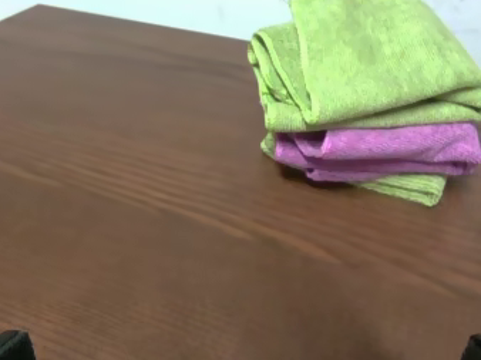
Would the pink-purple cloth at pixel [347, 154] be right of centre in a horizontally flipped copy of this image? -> no
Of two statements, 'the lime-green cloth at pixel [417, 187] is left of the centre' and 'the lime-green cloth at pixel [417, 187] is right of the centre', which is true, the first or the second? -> the second
